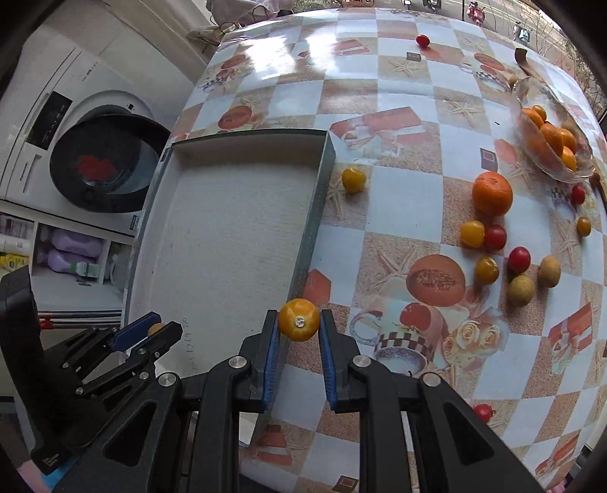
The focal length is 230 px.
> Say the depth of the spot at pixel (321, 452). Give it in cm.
16.6 cm
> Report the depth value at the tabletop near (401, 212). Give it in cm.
17.8 cm
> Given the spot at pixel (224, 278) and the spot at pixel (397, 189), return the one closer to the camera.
the spot at pixel (397, 189)
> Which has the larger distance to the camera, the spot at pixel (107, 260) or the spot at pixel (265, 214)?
the spot at pixel (107, 260)
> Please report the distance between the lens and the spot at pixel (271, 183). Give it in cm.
22.0 cm
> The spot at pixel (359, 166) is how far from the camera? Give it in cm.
19.6 cm
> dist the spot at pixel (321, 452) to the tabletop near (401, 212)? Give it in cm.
23.3 cm
